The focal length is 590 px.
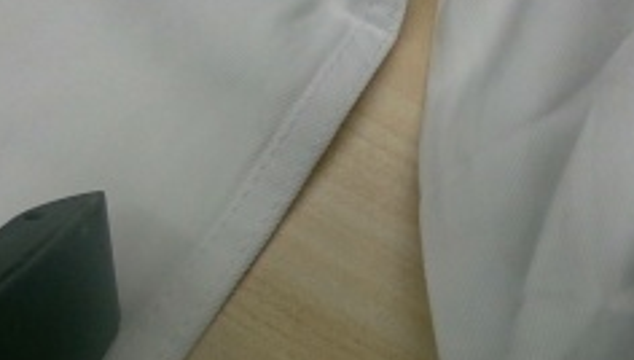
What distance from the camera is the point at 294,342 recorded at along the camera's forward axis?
9.7cm

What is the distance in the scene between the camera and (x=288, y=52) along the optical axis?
0.397 feet

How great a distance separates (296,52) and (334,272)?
47 millimetres

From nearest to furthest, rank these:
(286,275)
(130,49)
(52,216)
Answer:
(52,216), (286,275), (130,49)

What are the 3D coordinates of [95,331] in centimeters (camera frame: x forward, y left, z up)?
(7.8, 2.9, -2.0)

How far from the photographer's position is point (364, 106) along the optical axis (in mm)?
116

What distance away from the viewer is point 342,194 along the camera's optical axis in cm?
10.7

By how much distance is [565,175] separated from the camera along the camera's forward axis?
0.348 ft

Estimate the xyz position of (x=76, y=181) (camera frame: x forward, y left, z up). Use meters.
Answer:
(0.110, 0.044, 0.000)

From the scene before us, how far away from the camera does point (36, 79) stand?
0.121 m

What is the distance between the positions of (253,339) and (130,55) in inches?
2.54

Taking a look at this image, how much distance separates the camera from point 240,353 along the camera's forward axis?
3.79 inches

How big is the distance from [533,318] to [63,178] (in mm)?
87

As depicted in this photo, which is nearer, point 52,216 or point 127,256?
point 52,216

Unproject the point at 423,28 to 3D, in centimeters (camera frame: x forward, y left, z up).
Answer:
(12.4, -2.3, 3.2)

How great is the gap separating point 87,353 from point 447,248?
0.059 metres

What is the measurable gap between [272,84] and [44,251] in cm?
6.1

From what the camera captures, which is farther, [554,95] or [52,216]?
[554,95]

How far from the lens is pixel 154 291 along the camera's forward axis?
0.100 m

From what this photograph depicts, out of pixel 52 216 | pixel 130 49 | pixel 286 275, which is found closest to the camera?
pixel 52 216

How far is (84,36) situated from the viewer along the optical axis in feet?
0.410

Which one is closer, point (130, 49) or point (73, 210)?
point (73, 210)
